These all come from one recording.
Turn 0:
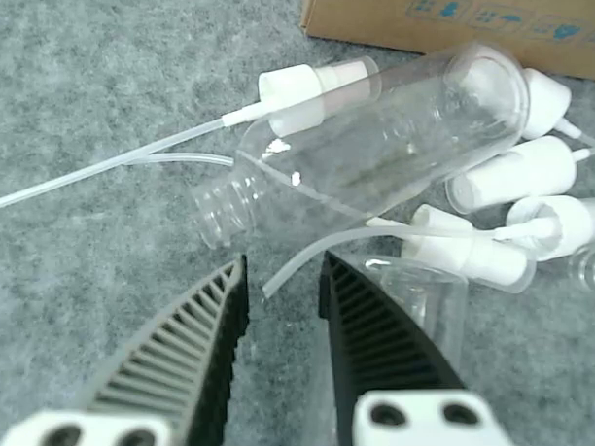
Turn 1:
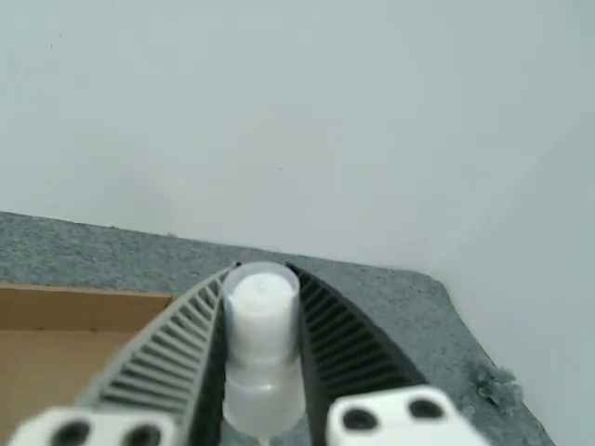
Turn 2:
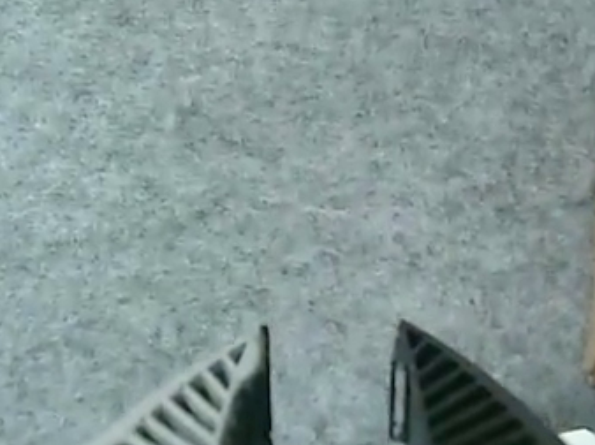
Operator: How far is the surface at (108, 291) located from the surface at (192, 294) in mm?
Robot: about 29 mm
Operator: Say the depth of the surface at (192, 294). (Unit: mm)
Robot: about 275 mm
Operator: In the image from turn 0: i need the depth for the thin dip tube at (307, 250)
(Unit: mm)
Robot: about 170 mm
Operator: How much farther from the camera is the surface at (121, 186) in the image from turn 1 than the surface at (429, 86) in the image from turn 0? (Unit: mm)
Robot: 319 mm
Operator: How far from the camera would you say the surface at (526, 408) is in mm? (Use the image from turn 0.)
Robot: about 167 mm
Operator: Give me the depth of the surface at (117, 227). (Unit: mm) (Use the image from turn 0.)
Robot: about 164 mm
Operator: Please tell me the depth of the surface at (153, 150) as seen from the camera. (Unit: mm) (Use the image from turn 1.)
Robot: about 461 mm
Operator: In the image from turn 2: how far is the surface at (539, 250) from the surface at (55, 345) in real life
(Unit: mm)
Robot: about 169 mm
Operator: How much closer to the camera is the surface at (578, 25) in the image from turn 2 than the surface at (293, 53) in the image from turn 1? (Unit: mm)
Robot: 85 mm
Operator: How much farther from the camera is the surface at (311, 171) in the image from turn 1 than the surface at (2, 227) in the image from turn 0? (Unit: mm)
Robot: 383 mm
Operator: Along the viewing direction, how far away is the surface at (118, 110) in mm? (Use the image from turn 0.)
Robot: about 172 mm
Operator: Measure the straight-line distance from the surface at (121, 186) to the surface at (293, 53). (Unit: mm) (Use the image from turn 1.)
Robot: about 243 mm
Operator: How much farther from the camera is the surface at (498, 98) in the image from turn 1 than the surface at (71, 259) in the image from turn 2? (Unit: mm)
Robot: 249 mm
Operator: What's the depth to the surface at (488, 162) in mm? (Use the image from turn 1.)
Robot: about 614 mm
